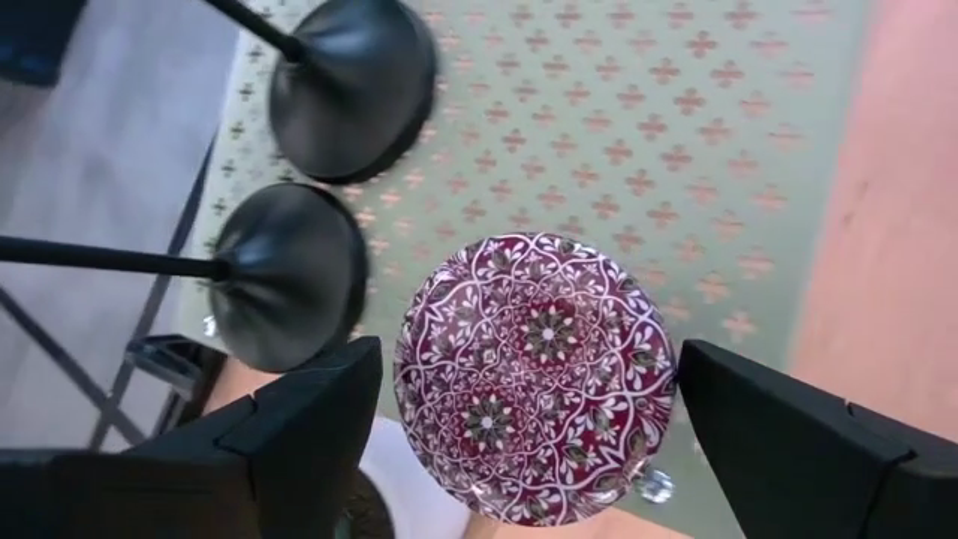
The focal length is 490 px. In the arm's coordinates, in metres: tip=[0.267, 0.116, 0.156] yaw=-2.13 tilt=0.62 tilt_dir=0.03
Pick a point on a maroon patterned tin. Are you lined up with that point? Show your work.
Maroon patterned tin: pixel (532, 375)
Where the gripper would land if lowered straight down: (528, 358)
Error right in the image ≈ 0.001 m
Error up in the image ≈ -0.004 m
Image right, in the arm's axes = (cos(yaw), sin(yaw)) = (cos(-2.13), sin(-2.13)) = (-0.531, -0.848)
Image up, in the arm's axes = (-sin(yaw), cos(yaw)) = (0.848, -0.531)
Move = error right × image right + error up × image up = 0.001 × (-0.531, -0.848) + (-0.004) × (0.848, -0.531) = (-0.004, 0.001) m
Goal = tip + move = (0.267, 0.116) + (-0.004, 0.001) = (0.263, 0.117) m
Distance to move = √((-0.004)² + 0.001²) = 0.004 m
Lined up (within 0.02 m)? 0.004 < 0.02, so yes
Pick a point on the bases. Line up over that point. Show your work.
Bases: pixel (285, 277)
Where the gripper would land if lowered straight down: (528, 358)
Error right in the image ≈ -0.081 m
Error up in the image ≈ 0.025 m
Image right, in the arm's axes = (cos(yaw), sin(yaw)) = (cos(-2.13), sin(-2.13)) = (-0.531, -0.848)
Image up, in the arm's axes = (-sin(yaw), cos(yaw)) = (0.848, -0.531)
Move = error right × image right + error up × image up = -0.081 × (-0.531, -0.848) + 0.025 × (0.848, -0.531) = (0.064, 0.055) m
Goal = tip + move = (0.267, 0.116) + (0.064, 0.055) = (0.331, 0.171) m
Distance to move = √(0.064² + 0.055²) = 0.084 m
Lined up before the move (within 0.02 m)? 0.084 ≥ 0.02, so no
